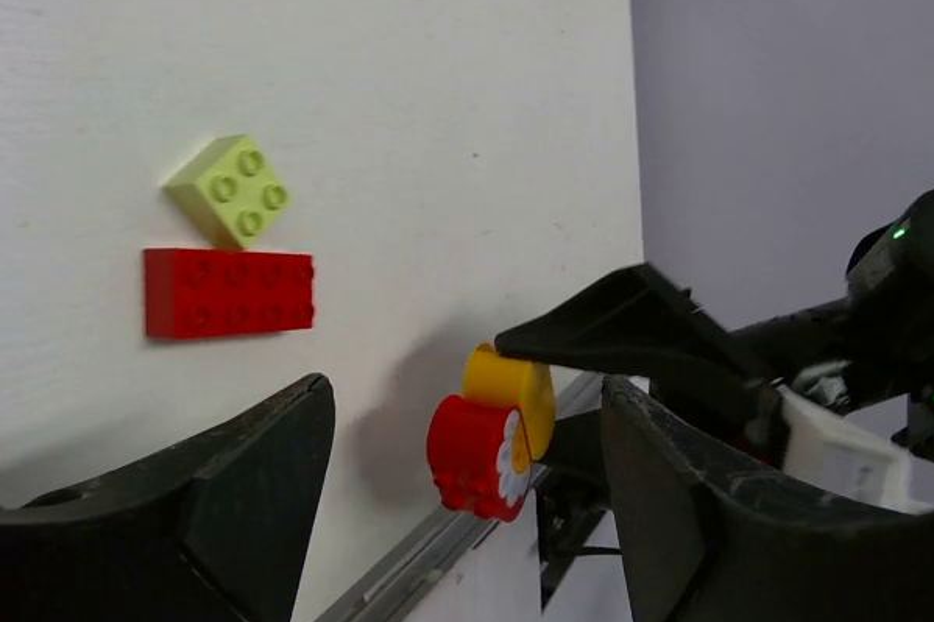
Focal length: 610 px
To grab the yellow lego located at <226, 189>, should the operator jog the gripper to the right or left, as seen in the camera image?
left
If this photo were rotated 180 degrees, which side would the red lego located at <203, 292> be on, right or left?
right
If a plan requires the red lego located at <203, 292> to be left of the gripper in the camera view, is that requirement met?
yes
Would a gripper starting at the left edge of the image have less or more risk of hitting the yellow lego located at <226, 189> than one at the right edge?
more
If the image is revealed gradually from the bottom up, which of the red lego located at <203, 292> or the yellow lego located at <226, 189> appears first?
the red lego
